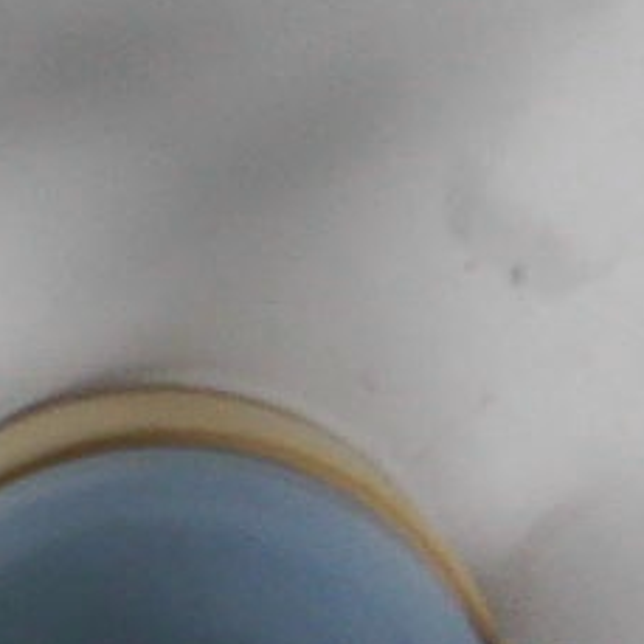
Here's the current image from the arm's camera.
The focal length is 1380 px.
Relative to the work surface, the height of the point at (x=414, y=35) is 0.0 in.
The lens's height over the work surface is 5.2 in.
